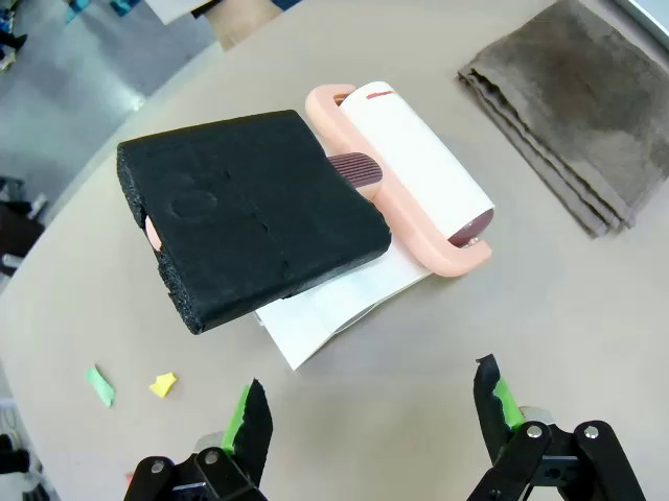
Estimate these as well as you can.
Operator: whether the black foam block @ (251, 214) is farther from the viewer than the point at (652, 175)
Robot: No
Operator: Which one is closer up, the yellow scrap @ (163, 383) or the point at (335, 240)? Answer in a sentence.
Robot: The nearer one is the point at (335, 240).
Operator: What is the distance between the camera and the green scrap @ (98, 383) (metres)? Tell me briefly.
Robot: 0.267 meters from the camera.
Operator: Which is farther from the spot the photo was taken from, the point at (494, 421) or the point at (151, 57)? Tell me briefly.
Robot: Looks like the point at (151, 57).
